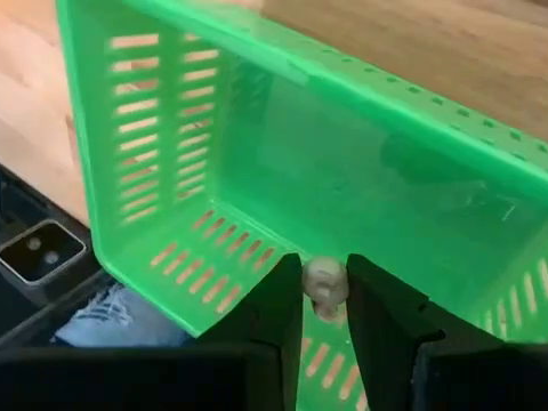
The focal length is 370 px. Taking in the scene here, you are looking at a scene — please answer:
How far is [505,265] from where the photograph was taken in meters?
0.118

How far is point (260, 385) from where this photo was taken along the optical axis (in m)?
0.044

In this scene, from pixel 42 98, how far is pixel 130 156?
0.447 feet

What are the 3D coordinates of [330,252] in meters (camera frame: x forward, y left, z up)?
(0.160, -0.025, -0.021)

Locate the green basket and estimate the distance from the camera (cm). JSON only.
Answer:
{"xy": [263, 148], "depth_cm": 15.1}

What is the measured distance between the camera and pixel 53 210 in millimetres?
285

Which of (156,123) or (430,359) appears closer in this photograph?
(430,359)

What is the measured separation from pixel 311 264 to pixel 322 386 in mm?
57

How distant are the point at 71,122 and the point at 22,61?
43 mm

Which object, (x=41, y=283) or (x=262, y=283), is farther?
(x=41, y=283)

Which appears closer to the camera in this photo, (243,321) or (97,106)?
(243,321)

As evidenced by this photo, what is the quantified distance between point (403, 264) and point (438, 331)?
8.4 cm

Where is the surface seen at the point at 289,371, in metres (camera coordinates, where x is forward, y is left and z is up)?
(0.069, -0.003, -0.031)

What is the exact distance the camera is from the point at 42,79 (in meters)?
0.215

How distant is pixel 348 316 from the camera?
0.097m

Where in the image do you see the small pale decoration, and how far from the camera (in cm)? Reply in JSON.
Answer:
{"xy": [322, 274], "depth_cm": 10.1}

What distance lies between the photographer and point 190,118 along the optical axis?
0.469ft

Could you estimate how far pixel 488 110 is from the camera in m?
0.101

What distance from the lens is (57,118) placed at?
0.229 m
